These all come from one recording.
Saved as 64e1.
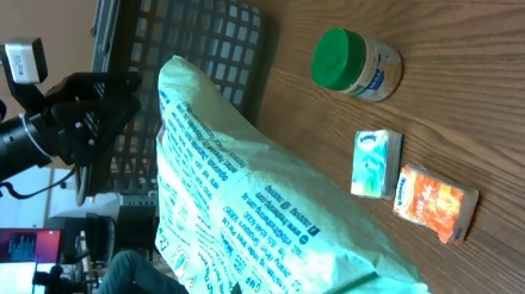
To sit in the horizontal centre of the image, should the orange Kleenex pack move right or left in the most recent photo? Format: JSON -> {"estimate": "left"}
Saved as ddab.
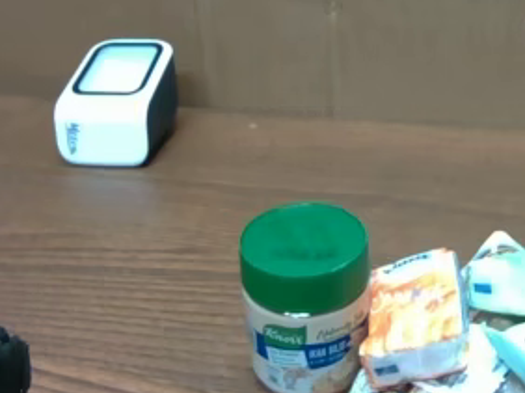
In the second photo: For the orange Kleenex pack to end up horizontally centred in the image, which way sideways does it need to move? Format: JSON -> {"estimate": "left"}
